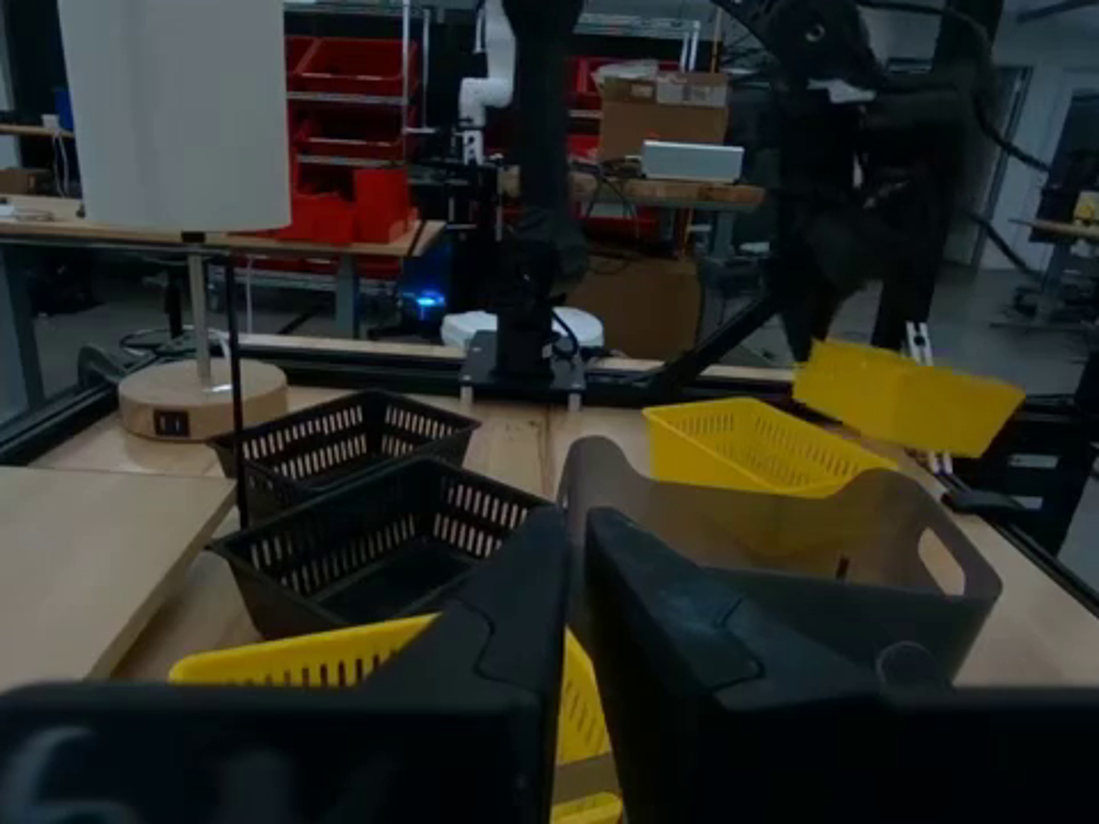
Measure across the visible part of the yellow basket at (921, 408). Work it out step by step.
Physical span ~ 6.0 cm
Opposite edges: (895, 443), (916, 364)
Span in pixels = sqrt((916 - 895)**2 + (443 - 364)**2) = 82 px
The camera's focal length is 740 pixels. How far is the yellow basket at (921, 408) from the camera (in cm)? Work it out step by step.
Depth = focal length * physical span / span in pixels = 740 * 6.0 / 82 = 54.1 cm
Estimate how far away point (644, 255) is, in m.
2.631
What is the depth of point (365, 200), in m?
2.281
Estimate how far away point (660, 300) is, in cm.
254.1
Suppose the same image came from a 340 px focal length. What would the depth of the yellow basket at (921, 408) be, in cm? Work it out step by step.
Depth = focal length * physical span / span in pixels = 340 * 6.0 / 82 = 24.9 cm
